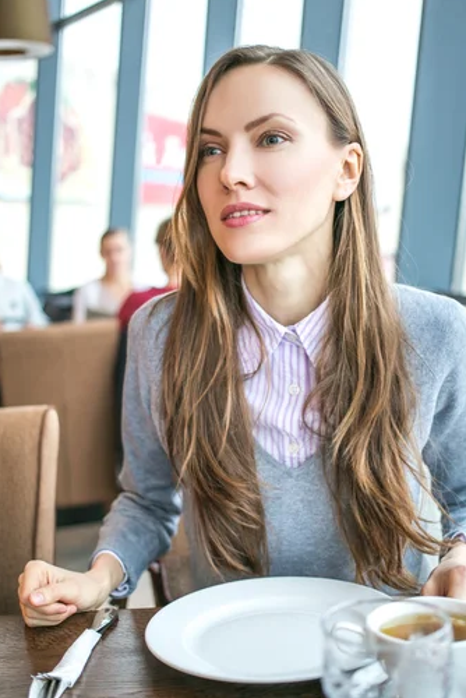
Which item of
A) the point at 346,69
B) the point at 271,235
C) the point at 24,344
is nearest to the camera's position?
the point at 271,235

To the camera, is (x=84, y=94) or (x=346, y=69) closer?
(x=346, y=69)

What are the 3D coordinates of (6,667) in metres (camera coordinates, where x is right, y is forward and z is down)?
(-0.23, 0.94, 0.32)

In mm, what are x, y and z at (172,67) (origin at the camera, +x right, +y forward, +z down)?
(-428, 6740, -1979)

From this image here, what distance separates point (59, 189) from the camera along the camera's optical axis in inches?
329

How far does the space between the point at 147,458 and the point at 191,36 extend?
544cm

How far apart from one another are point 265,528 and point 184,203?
0.47m

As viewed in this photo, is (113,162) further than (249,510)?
Yes

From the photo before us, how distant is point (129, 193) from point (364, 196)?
6.23 meters

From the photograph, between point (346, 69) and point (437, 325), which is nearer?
point (437, 325)

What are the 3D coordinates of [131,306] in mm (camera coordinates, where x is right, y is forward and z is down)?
(-391, 3669, -164)

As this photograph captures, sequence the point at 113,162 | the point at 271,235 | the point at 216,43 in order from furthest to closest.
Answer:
1. the point at 113,162
2. the point at 216,43
3. the point at 271,235

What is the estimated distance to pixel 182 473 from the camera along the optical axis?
1282mm

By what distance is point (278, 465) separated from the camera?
1268 millimetres

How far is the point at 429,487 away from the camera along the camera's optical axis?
4.25ft

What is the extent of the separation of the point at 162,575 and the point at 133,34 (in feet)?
19.1

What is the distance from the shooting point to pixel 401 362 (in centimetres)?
127

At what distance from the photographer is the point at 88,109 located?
798 cm

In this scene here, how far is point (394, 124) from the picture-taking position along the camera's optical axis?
168 inches

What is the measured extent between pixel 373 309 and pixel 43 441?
0.56 metres

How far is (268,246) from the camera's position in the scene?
3.88 ft

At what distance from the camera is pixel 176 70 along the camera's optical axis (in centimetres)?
670

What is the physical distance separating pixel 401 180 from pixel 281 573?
10.5ft
